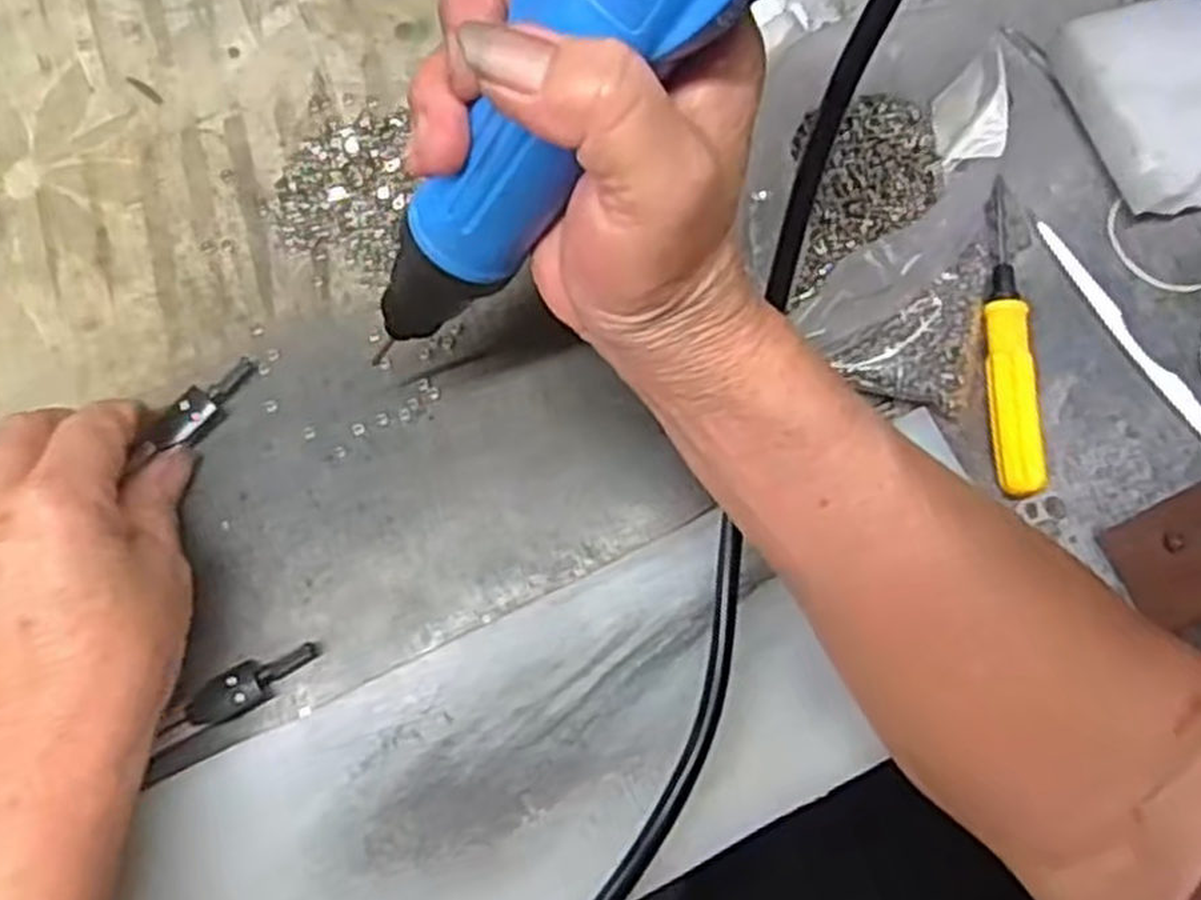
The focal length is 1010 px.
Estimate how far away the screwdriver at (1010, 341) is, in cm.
36.0
